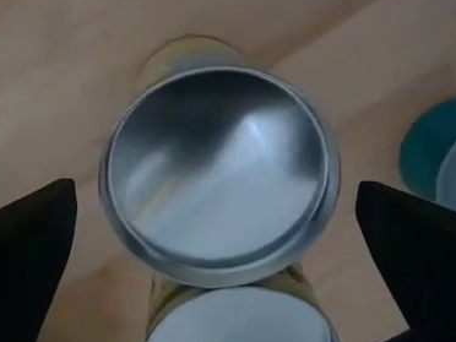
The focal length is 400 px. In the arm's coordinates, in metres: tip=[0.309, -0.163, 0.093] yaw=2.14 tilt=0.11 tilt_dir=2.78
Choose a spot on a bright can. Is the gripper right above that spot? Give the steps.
Bright can: pixel (218, 157)
Going straight down, the gripper lands at: (218, 186)
Error right in the picture ≈ 0.000 m
Error up in the picture ≈ 0.009 m
Picture right, in the arm's axes = (cos(yaw), sin(yaw)) = (cos(2.14), sin(2.14)) = (-0.539, 0.842)
Picture up, in the arm's axes = (-sin(yaw), cos(yaw)) = (-0.842, -0.539)
Move = error right × picture right + error up × picture up = 0.000 × (-0.539, 0.842) + 0.009 × (-0.842, -0.539) = (-0.008, -0.005) m
New position = tip + move = (0.309, -0.163) + (-0.008, -0.005) = (0.301, -0.168) m
Length of the move = √((-0.008)² + (-0.005)²) = 0.009 m
Lined up (within 0.02 m)? 0.009 < 0.02, so yes
